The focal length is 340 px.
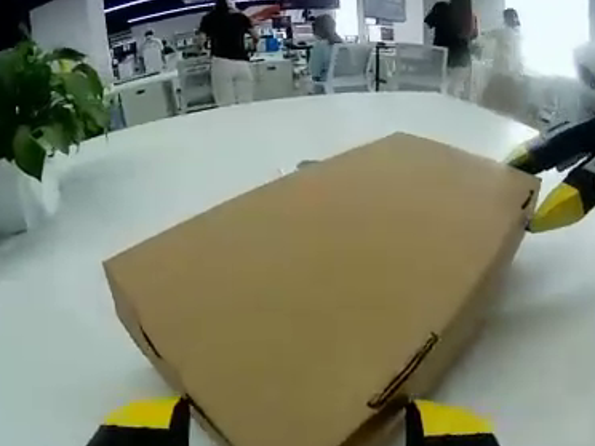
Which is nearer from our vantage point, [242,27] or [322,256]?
[322,256]

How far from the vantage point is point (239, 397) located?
94 millimetres

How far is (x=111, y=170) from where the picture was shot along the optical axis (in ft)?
1.94

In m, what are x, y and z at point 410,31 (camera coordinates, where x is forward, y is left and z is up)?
(4.503, -1.762, 3.068)

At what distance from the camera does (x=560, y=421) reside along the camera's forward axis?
0.462 ft

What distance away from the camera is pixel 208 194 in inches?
17.67

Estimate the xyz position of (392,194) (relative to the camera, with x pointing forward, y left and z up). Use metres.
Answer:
(0.201, -0.058, 0.018)

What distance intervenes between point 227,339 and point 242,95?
2.78 metres

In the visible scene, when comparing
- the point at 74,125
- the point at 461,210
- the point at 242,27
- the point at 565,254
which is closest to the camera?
the point at 461,210

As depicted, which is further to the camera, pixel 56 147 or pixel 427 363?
pixel 56 147

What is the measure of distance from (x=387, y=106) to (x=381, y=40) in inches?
115.69

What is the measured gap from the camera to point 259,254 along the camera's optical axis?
15.4 cm

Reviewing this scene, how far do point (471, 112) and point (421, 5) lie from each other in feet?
17.20

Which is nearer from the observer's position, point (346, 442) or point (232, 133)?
point (346, 442)

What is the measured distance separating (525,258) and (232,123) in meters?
0.68

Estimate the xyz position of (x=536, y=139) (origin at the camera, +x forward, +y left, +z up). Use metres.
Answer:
(0.252, -0.224, 0.083)

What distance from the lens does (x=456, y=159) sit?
0.25 meters

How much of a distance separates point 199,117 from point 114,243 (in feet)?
2.02

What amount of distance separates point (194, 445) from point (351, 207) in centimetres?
16.9

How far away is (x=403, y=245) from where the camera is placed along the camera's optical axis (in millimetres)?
157

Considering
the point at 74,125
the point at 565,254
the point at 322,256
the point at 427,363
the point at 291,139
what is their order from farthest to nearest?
the point at 291,139, the point at 74,125, the point at 565,254, the point at 322,256, the point at 427,363

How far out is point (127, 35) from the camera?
5.19 metres

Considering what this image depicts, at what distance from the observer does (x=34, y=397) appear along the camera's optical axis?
0.18 m
